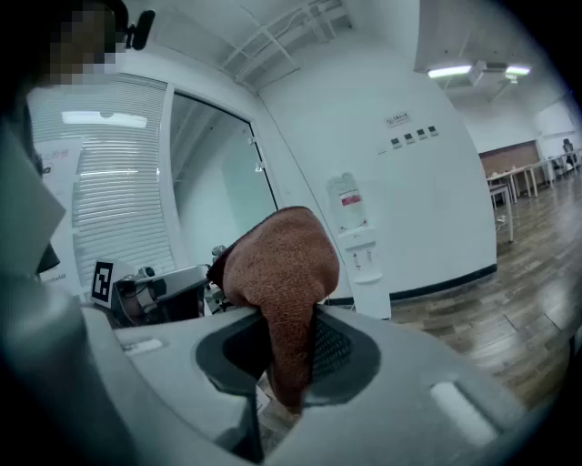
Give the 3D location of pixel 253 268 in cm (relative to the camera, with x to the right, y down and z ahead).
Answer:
(-2.6, 2.2, 8.8)

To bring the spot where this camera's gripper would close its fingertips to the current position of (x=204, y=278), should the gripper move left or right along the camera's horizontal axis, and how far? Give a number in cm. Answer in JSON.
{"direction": "left", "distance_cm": 10.0}

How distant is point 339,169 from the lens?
116.3 centimetres

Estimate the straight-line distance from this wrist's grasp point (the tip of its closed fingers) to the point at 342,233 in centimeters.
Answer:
105.9

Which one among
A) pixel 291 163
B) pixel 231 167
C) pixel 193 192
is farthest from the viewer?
pixel 193 192

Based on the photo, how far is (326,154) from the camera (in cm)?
119.1

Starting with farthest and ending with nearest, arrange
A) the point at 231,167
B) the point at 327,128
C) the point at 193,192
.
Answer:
the point at 193,192 → the point at 231,167 → the point at 327,128

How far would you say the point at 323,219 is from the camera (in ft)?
4.406

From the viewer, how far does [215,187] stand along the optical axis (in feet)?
7.052

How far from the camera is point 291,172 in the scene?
140.3 centimetres

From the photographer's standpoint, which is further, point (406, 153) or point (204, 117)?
point (204, 117)

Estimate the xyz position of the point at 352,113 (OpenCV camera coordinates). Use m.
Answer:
(0.562, -1.126, 0.969)

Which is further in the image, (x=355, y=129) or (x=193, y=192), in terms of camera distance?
(x=193, y=192)

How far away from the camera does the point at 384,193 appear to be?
3.347 feet

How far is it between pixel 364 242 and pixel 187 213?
3.798 meters

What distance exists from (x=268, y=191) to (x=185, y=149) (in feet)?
8.382

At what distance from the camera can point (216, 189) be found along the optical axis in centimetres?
212.6

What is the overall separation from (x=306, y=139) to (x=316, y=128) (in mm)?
150

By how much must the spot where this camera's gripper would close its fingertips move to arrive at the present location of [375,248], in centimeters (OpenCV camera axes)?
(62.3, 5.4, 81.7)

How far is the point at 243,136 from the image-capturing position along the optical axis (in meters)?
1.323

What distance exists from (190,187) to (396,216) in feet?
12.524

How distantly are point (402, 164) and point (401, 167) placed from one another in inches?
1.02

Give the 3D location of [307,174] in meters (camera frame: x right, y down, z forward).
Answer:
(0.162, -0.611, 1.323)

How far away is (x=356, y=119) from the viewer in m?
0.973

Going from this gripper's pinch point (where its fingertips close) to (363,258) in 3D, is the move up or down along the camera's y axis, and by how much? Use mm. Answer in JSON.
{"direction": "down", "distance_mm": 129}

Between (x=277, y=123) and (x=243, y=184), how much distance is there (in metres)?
0.841

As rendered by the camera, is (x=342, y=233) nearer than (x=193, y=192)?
Yes
